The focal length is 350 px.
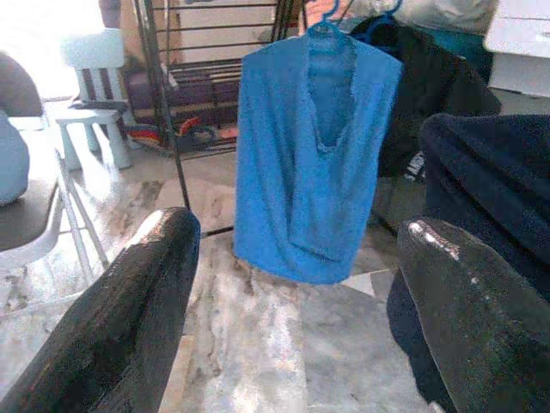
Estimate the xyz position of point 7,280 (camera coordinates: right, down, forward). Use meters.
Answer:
(-0.844, 0.233, 1.079)

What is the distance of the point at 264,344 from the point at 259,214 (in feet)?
1.144

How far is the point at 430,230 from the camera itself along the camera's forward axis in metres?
0.089

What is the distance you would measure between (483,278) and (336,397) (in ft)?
2.873

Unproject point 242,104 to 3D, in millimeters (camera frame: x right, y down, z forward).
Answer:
(-84, -243, 832)

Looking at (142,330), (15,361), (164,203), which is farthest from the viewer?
(164,203)

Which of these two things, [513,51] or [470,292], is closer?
[470,292]

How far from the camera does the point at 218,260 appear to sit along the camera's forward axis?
118.1 cm

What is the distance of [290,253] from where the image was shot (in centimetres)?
92.8

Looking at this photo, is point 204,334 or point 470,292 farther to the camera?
point 204,334

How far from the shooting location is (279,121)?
83.2 cm

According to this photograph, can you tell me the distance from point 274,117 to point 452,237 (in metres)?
0.784

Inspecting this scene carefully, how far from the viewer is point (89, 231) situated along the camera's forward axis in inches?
41.42

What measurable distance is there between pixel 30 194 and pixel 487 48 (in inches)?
48.70

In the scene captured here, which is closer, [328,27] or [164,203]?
[328,27]

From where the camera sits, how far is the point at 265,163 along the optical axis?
2.835ft

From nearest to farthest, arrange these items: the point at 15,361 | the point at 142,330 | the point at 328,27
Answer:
the point at 142,330
the point at 328,27
the point at 15,361

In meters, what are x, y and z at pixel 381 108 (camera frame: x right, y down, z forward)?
(0.226, -0.213, 0.759)

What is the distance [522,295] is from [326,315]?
0.992m

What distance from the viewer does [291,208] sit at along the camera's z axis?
891 mm

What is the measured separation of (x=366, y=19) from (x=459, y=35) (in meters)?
0.480

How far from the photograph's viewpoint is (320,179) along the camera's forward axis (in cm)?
85.0

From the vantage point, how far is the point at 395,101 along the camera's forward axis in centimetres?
77.0
